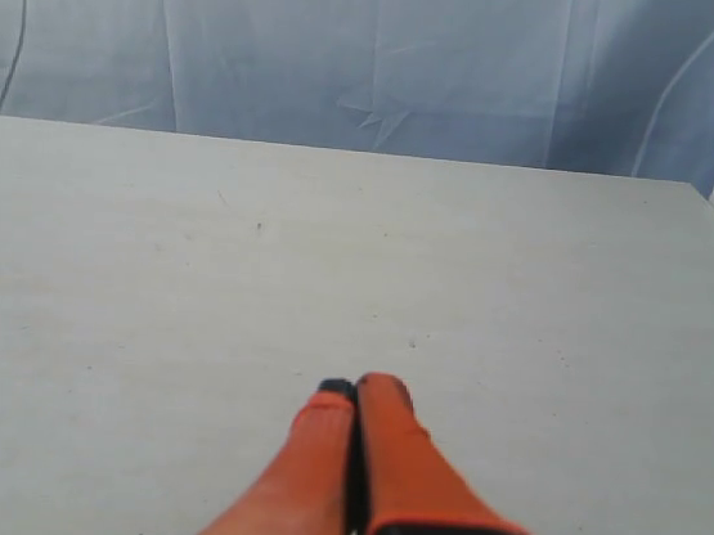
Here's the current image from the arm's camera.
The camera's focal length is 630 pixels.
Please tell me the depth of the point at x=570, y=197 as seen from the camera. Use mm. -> approx. 641 mm
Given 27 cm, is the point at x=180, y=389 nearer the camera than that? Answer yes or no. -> no
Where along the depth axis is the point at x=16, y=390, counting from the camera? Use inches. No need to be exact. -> approx. 14 in
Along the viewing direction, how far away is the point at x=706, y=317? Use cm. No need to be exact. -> approx. 48 cm
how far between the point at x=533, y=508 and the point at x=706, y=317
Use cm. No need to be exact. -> approx. 25 cm
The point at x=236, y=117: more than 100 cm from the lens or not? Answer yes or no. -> no
